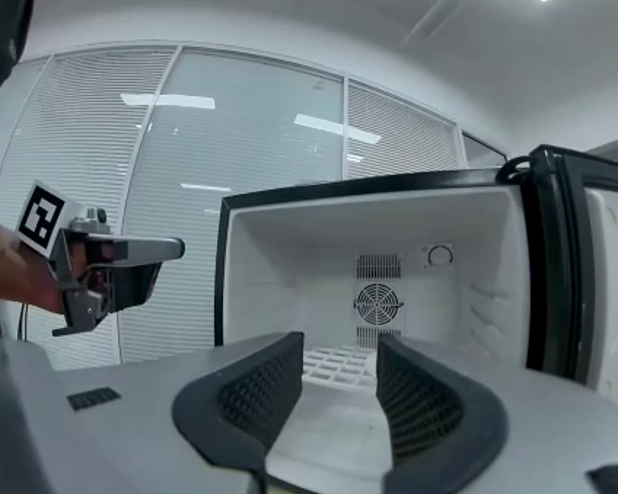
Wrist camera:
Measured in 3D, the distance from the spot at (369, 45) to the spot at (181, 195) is 1826 mm.
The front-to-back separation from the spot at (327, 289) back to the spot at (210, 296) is 523 mm.
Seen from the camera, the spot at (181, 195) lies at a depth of 990 mm.
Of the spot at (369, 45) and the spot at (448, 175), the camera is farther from the spot at (369, 45).
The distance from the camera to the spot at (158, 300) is 930 mm.
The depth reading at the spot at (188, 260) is 981 mm.
